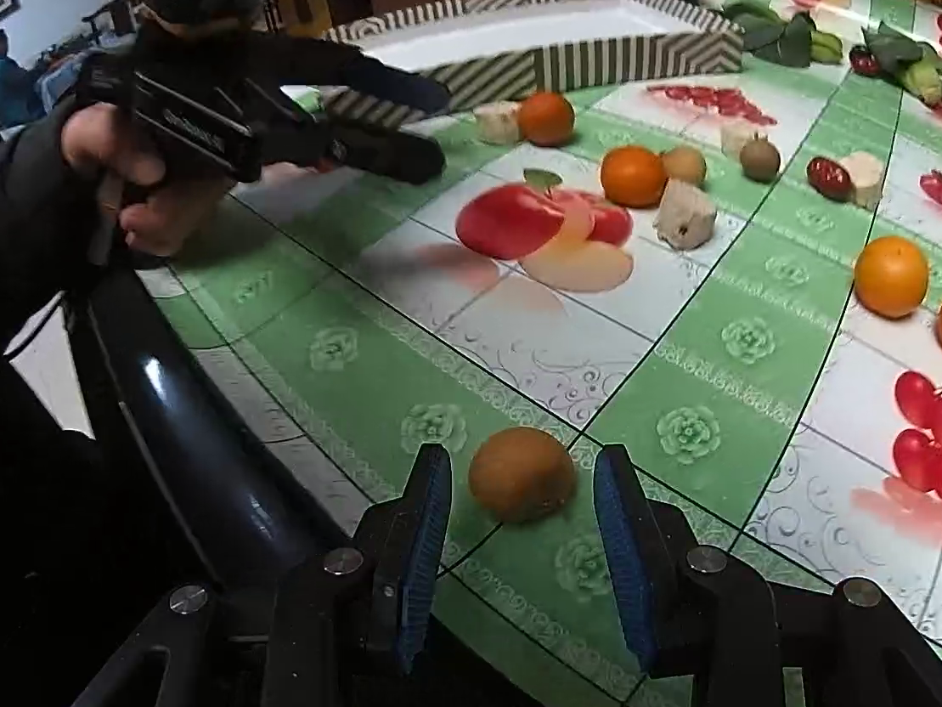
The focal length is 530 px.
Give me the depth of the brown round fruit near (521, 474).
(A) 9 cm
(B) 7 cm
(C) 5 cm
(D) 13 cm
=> D
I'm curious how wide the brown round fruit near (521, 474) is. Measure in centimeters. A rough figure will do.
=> 3 cm
